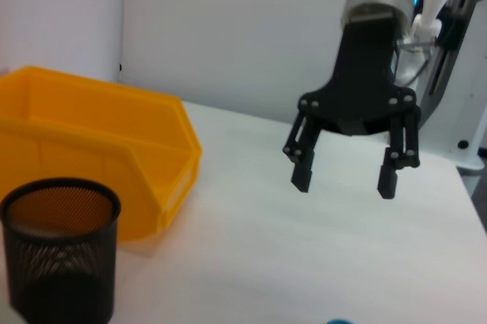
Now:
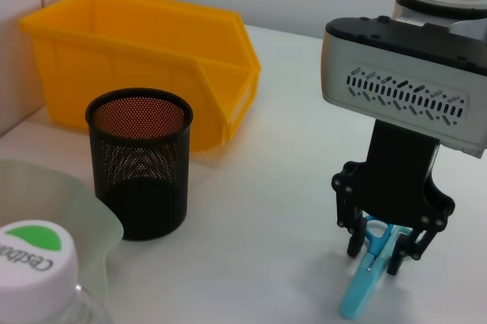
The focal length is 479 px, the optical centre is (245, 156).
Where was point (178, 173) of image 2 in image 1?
[102, 270]
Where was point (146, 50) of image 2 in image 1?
[76, 137]
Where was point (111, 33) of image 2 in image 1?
[46, 114]
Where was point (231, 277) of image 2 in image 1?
out of view
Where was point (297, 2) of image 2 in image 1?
[243, 84]
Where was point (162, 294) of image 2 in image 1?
out of view
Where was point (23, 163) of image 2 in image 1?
out of view
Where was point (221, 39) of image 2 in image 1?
[161, 122]
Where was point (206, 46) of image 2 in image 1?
[145, 128]
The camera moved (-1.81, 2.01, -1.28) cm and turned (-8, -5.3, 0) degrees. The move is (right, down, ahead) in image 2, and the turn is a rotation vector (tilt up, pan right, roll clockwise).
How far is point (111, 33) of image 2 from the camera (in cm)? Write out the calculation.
Match in image 1: (46, 114)
Lens distortion: small
Without the rotation = (46, 114) rotated by (8, 5.3, 0) degrees = (93, 48)
Parallax in x = 93 - 111 = -18 px
Pixels from centre = 93 - 245 = -152 px
Depth = (focal length * move right - pixels from centre * move ahead) / parallax = (479 * (-1.81) - (-152) * (-1.28)) / (-18) = (-866.99 - 194.56) / (-18) = -1061.55 / (-18) = 59.0 cm
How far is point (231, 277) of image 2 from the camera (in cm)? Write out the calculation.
Match in image 1: out of view, so can't triangulate
Depth: about 38.5 cm
